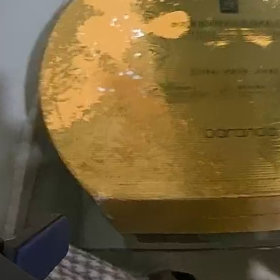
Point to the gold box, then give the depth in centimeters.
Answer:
[227, 86], 30.9 centimeters

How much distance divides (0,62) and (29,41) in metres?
0.050

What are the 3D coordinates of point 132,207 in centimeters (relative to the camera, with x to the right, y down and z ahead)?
(-0.7, 5.3, 29.6)

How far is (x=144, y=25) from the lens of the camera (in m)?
0.355

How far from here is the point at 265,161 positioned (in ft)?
0.901

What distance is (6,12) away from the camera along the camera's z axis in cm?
52.4

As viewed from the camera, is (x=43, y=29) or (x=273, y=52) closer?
(x=273, y=52)

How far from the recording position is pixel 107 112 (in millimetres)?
316

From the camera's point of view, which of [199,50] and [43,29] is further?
[43,29]

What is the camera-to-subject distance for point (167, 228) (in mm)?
338

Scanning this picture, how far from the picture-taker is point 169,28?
34.9 cm

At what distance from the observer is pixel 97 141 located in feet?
1.001

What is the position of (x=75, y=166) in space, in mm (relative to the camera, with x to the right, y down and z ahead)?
(-52, 21, 299)

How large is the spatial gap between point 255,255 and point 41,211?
1.619 ft

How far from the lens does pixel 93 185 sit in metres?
0.289

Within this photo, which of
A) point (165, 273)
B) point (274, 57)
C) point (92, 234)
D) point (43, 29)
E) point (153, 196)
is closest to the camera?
point (153, 196)

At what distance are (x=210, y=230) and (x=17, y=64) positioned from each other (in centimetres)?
32.1

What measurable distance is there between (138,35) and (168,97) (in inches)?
3.12
